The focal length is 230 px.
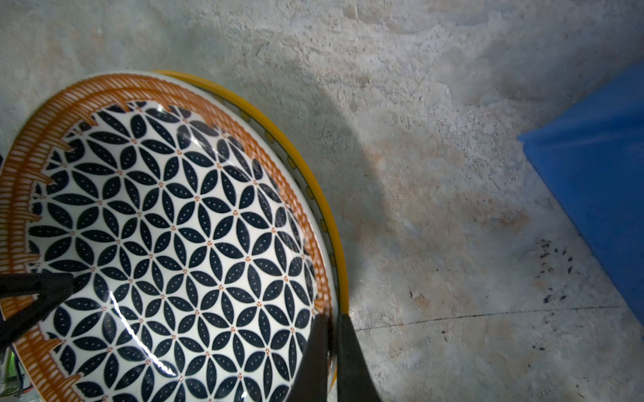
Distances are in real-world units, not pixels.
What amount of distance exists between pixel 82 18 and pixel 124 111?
0.101m

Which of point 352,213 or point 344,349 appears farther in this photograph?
point 352,213

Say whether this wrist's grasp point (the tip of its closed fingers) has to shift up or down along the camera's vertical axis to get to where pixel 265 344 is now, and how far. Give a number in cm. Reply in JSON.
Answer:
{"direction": "down", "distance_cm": 3.3}

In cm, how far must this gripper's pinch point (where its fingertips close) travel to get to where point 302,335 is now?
4.4

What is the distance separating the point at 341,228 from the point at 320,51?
3.78 inches

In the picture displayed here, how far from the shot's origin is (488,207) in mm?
118

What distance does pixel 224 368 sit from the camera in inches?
5.66

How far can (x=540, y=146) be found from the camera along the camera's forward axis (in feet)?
0.329

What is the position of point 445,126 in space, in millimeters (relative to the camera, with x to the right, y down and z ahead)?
(60, -35, 119)

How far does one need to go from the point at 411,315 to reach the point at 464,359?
0.119 ft

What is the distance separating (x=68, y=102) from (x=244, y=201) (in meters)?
0.099

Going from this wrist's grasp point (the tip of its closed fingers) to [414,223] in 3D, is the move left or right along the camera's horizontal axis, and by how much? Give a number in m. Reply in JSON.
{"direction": "right", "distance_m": 0.048}

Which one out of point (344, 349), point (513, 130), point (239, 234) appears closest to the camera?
point (344, 349)

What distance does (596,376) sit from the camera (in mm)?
116

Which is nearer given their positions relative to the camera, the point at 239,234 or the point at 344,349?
the point at 344,349

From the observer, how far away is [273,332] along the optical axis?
0.446ft

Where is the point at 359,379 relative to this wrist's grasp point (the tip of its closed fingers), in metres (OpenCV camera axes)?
(0.009, -0.004, -0.032)

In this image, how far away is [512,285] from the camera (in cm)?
12.0

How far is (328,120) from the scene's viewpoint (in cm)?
13.0

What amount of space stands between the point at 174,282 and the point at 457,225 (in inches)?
6.93

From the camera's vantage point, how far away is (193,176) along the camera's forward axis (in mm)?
134

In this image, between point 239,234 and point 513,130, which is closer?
point 513,130

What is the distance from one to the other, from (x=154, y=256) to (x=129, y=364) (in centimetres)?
7.0

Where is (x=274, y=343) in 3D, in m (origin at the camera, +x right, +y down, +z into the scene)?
(-0.034, 0.082, 0.136)

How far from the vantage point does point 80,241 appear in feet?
0.483

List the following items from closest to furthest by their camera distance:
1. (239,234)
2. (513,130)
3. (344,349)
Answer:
(344,349)
(513,130)
(239,234)

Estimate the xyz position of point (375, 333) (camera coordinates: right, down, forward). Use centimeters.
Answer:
(2.7, 7.7, 13.8)
